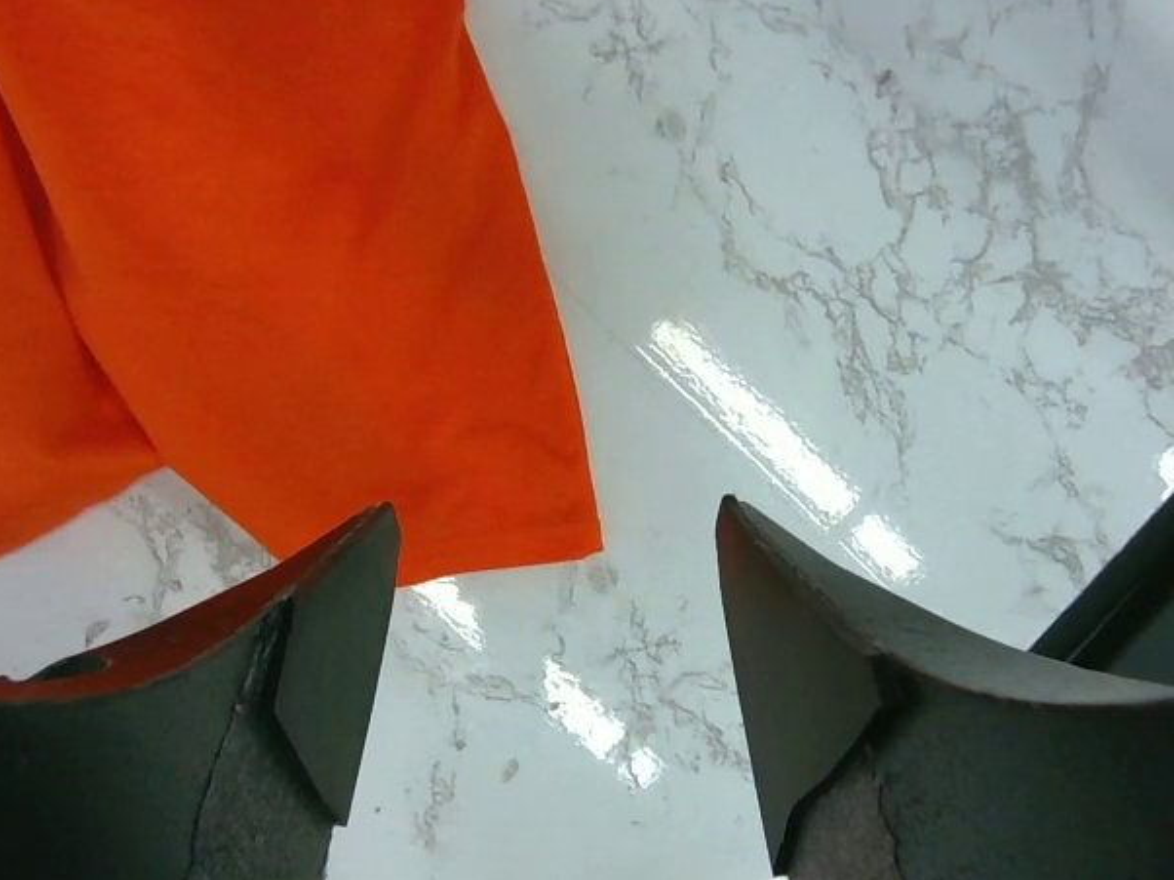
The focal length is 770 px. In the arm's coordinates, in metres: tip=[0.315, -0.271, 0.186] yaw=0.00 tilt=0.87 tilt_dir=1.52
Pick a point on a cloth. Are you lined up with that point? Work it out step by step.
Cloth: pixel (231, 240)
Going straight down, the gripper lands at: (536, 464)
Error right in the image ≈ -0.113 m
Error up in the image ≈ 0.085 m
Image right, in the arm's axes = (cos(yaw), sin(yaw)) = (cos(0.00), sin(0.00)) = (1.000, 0.000)
Image up, in the arm's axes = (-sin(yaw), cos(yaw)) = (0.000, 1.000)
Move = error right × image right + error up × image up = -0.113 × (1.000, 0.000) + 0.085 × (0.000, 1.000) = (-0.113, 0.085) m
Goal = tip + move = (0.315, -0.271) + (-0.113, 0.085) = (0.202, -0.186) m
Distance to move = √((-0.113)² + 0.085²) = 0.141 m
Lined up (within 0.02 m)? 0.141 ≥ 0.02, so no
